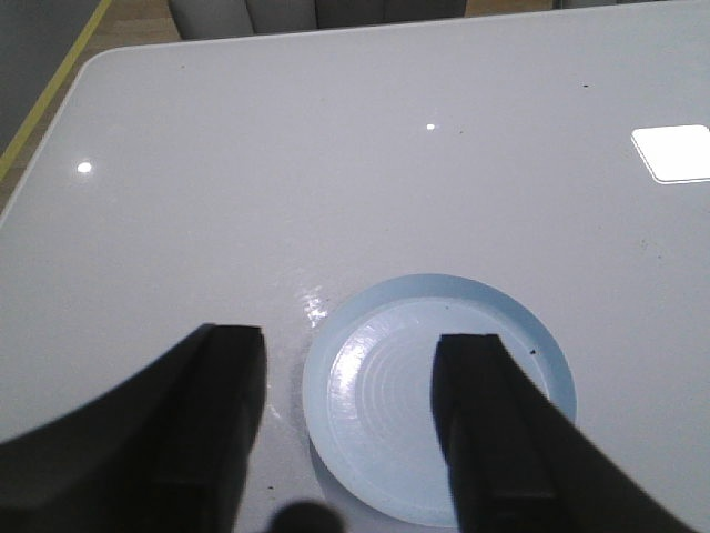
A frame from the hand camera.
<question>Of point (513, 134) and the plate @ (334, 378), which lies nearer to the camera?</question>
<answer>plate @ (334, 378)</answer>
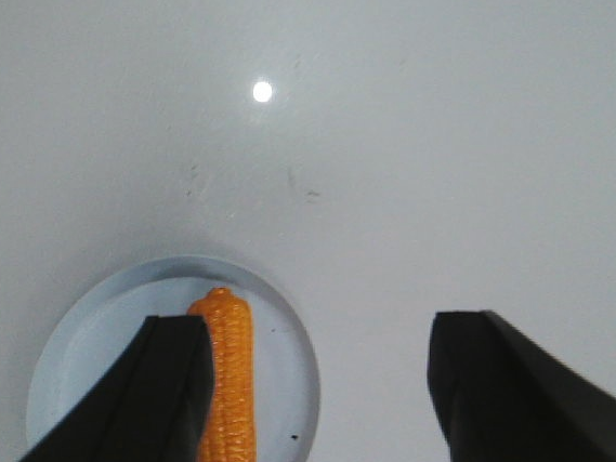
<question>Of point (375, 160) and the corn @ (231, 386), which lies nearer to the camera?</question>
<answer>corn @ (231, 386)</answer>
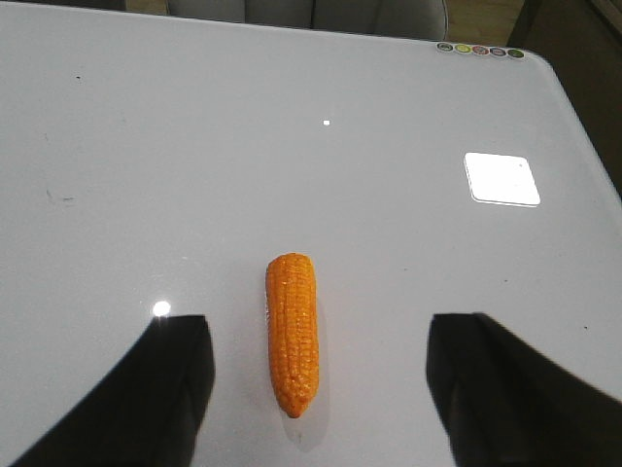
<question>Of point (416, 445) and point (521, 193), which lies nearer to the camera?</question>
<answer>point (416, 445)</answer>
